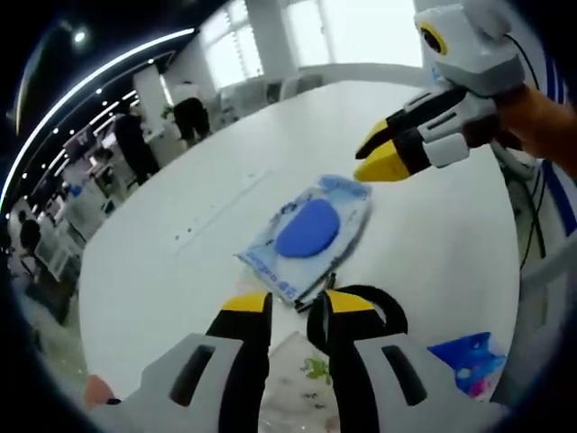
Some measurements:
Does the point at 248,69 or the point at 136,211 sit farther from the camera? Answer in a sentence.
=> My answer is the point at 248,69.
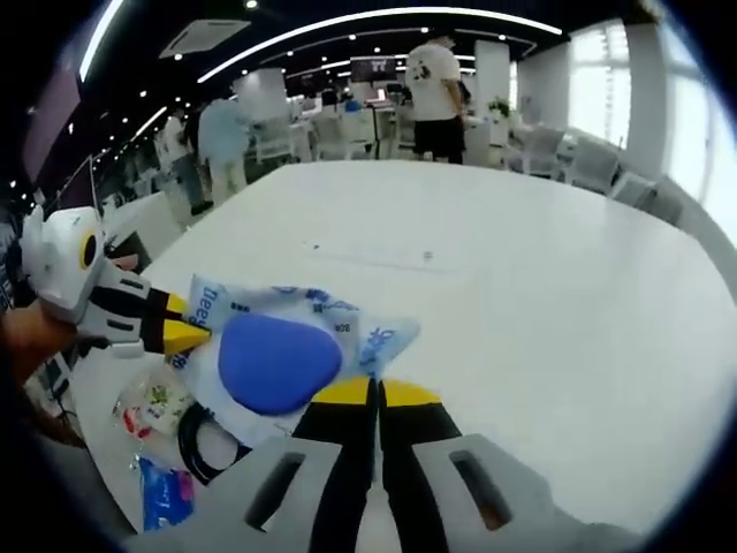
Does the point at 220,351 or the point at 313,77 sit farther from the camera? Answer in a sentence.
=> My answer is the point at 313,77.
